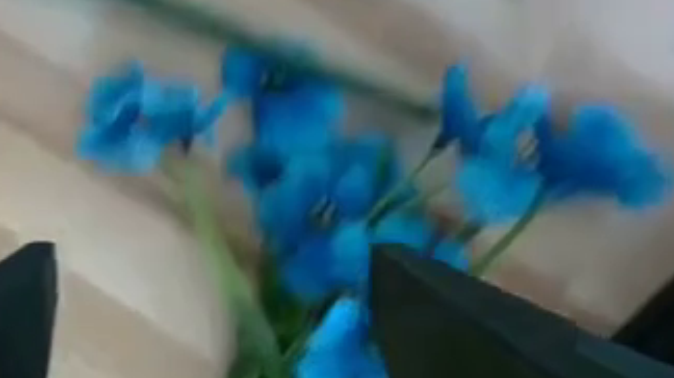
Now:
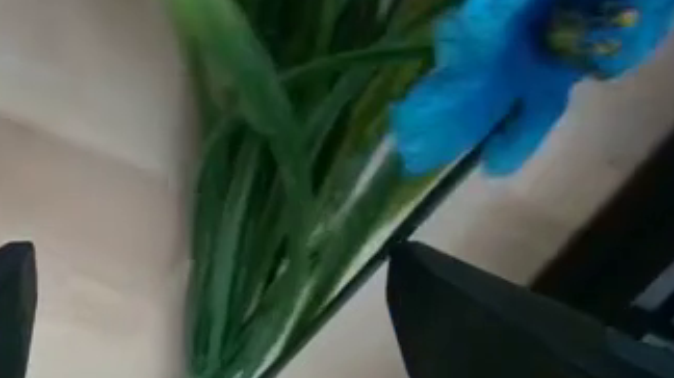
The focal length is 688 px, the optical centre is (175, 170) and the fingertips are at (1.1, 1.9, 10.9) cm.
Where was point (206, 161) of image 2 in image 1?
[233, 365]
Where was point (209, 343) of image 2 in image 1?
out of view
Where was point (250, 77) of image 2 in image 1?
[257, 329]
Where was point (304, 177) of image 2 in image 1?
out of view
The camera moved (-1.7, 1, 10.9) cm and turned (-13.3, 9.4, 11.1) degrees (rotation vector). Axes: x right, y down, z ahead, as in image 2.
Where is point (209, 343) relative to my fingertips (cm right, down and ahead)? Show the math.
In image 1: out of view, so can't triangulate
Estimated depth ≈ 14.8 cm
Right of the camera = (x − centre x) × depth ÷ focal length = (209 − 175) × 14.8 ÷ 688 = 0.7 cm
Down from the camera = (y − centre y) × depth ÷ focal length = (343 − 170) × 14.8 ÷ 688 = 3.7 cm
From the fingertips = (right, down, depth) − fingertips = (0.7, 3.7, 14.8) − (1.1, 1.9, 10.9) = (-0.4, 1.8, 3.9) cm
Between the fingers? no
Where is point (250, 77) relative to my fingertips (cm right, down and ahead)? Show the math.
In image 1: (257, 329)
Lens distortion: small
Corrected for the turn = (257, 329) rotated by (13.3, -9.4, -11.1) degrees = (156, 159)
Disparity in x = 156 − 250 = -94 px
Pixels from centre = 156 − 175 = -19 px
Depth = (focal length × move right − pixels from centre × move ahead) ÷ disparity = (688 × (-1.7) − (-19) × 10.9) ÷ (-94) = (-1169.6 − (-207.1)) ÷ (-94) = -962.5 ÷ (-94) = 10.2 cm
Right of the camera = (x − centre x) × depth ÷ focal length = (250 − 175) × 10.2 ÷ 688 = 1.1 cm
Down from the camera = (y − centre y) × depth ÷ focal length = (77 − 170) × 10.2 ÷ 688 = -1.4 cm
From the fingertips = (right, down, depth) − fingertips = (1.1, -1.4, 10.2) − (1.1, 1.9, 10.9) = (0.0, -3.3, -0.7) cm
Between the fingers? no
